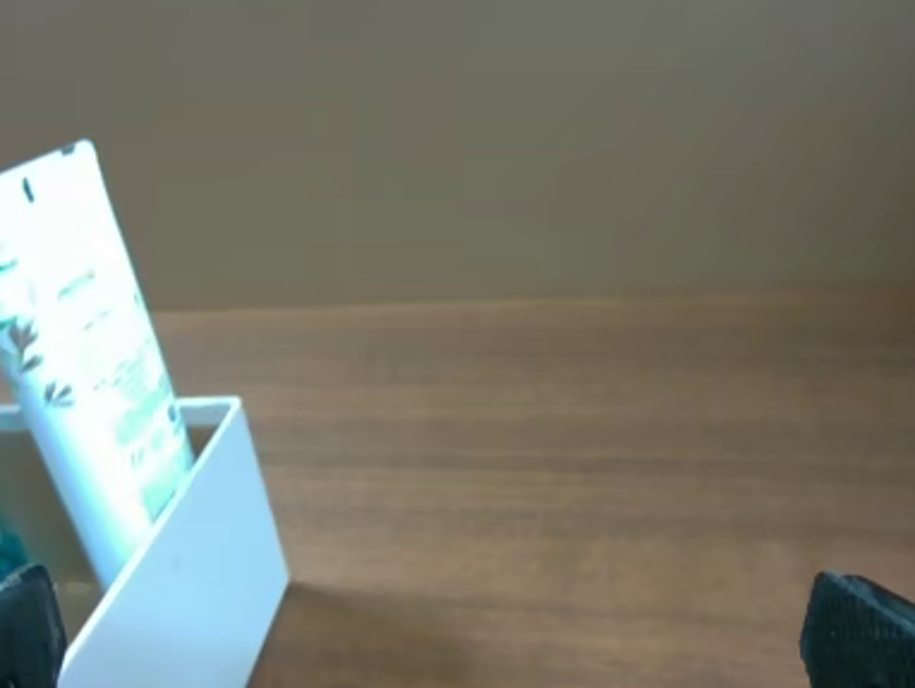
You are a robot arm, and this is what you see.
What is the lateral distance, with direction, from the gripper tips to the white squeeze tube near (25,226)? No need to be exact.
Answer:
left: 14 cm
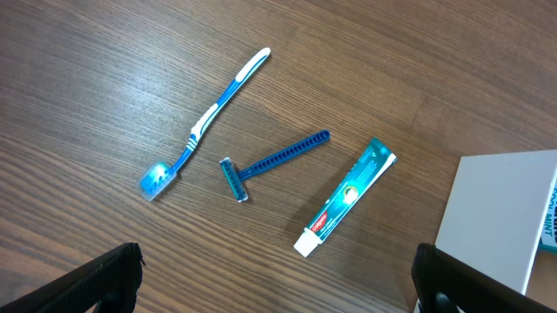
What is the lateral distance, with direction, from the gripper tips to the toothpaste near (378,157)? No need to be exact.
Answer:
right: 10 cm
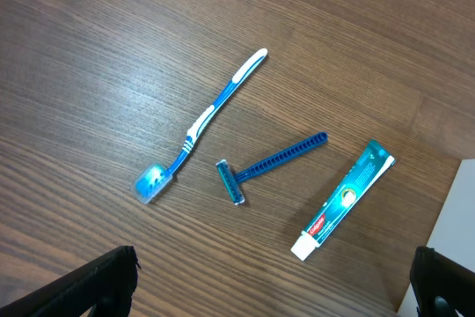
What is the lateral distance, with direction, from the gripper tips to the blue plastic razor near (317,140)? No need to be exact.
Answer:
right: 4 cm
